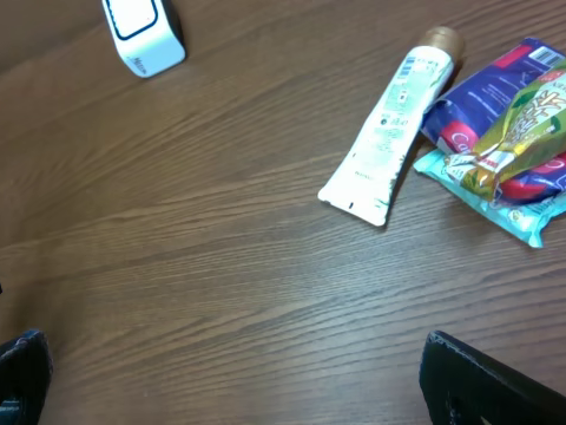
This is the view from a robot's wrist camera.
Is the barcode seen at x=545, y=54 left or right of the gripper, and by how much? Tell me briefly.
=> 273mm right or so.
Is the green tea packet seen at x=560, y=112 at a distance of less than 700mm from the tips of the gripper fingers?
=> yes
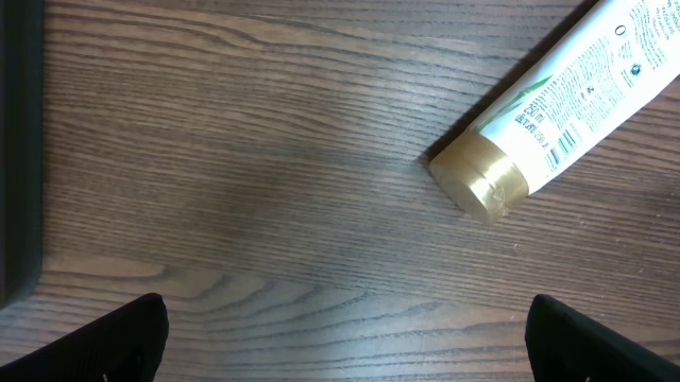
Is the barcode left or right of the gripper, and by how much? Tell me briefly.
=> 114mm right or so.
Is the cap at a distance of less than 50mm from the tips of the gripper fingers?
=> no
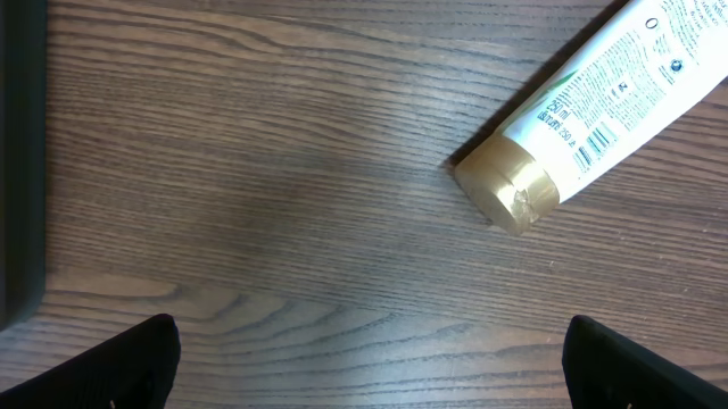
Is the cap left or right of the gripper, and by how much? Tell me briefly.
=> 65mm right or so.
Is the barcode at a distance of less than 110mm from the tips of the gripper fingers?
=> no
